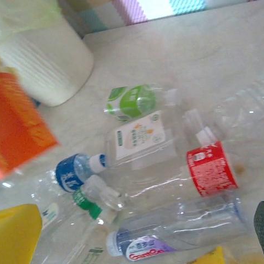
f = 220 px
### Would you say point x=73, y=174 sits under 90 centimetres away from the camera? Yes or no?
Yes.

### How long would a straight line from point x=73, y=174 to the held orange bottle at x=6, y=126 be? Round it.
21 centimetres.

### So how far away from us is the held orange bottle at x=6, y=126 in this picture? Round it.
18 centimetres.

### Point x=174, y=98 further away than the red-labelled bottle at x=210, y=167? Yes or no?
Yes.

